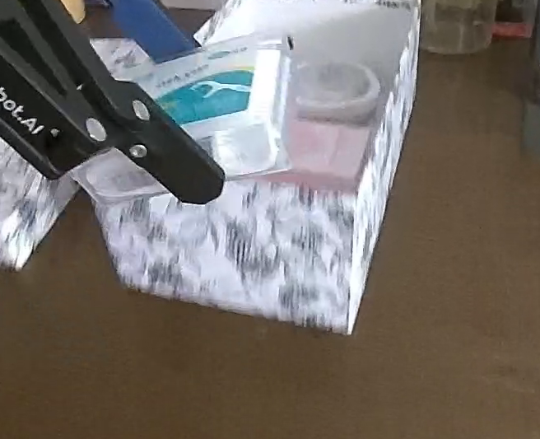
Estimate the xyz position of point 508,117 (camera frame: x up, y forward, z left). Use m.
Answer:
(0.094, 0.504, -0.206)

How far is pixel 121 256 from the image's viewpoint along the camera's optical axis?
0.361 meters

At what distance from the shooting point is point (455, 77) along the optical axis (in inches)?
21.83

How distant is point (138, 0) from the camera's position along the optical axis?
237 mm

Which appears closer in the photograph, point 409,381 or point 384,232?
point 409,381

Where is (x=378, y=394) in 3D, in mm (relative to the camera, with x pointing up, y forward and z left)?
(-93, 314, -58)

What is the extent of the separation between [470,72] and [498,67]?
0.117 feet

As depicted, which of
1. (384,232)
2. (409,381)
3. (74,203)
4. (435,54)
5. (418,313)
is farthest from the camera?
(435,54)

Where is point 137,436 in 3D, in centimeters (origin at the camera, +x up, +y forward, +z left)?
(-11.3, 30.4, 7.1)

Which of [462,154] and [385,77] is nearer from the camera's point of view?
[462,154]

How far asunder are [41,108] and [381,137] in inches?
8.68

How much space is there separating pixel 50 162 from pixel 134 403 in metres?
0.194

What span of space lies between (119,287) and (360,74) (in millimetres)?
264

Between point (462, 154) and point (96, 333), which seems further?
point (462, 154)

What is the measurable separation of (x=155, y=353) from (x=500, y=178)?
0.283 meters

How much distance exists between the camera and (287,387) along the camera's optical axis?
32.1 cm

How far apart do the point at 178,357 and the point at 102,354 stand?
4.7cm

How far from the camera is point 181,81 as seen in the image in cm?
23.1

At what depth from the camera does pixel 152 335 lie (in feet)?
1.159

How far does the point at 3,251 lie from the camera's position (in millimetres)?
397

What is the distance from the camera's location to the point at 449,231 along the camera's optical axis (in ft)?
1.320

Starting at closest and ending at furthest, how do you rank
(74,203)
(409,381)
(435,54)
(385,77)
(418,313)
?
(409,381), (418,313), (74,203), (385,77), (435,54)

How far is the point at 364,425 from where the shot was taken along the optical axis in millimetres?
301
